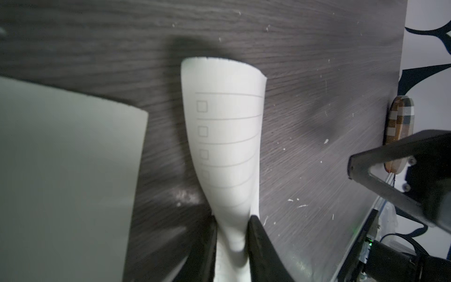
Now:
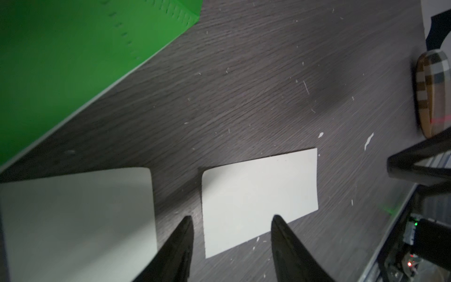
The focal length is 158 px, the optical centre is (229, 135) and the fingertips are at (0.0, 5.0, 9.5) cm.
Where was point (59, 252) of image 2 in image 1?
out of view
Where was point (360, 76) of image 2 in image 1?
[360, 97]
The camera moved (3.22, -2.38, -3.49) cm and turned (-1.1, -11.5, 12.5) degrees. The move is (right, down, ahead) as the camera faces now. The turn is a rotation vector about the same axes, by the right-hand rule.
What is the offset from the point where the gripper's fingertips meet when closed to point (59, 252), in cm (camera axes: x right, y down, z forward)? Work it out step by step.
Match in image 1: out of view, so can't triangulate
Estimated depth ≈ 8.9 cm
Right of the camera ≈ -9.6 cm
Down from the camera ≈ 6.1 cm
Offset = (right, down, depth) - fingertips = (-9.6, 6.1, 8.9) - (0.0, 5.0, 9.5) = (-9.6, 1.1, -0.6) cm
Would the fingertips close on that exact spot? no
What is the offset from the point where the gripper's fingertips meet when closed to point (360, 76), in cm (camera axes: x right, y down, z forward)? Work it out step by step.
Match in image 1: (360, 97)
Lens distortion: small
Without the rotation = (360, 97) rotated by (1.1, 11.5, -12.5) degrees = (411, 47)
Disparity in x = 411 - 360 = 51 px
Pixels from centre = 411 - 229 = 182 px
Depth = (focal length * move right - pixels from centre * move ahead) / disparity = (158 * 3.22 - 182 * (-3.49)) / 51 = (508.76 - (-635.18)) / 51 = 1143.94 / 51 = 22.4 cm
Right of the camera ≈ 18.6 cm
Down from the camera ≈ -7.8 cm
Offset = (right, down, depth) - fingertips = (18.6, -7.8, 22.4) - (0.0, 5.0, 9.5) = (18.6, -12.8, 12.9) cm
Would the fingertips close on that exact spot? no
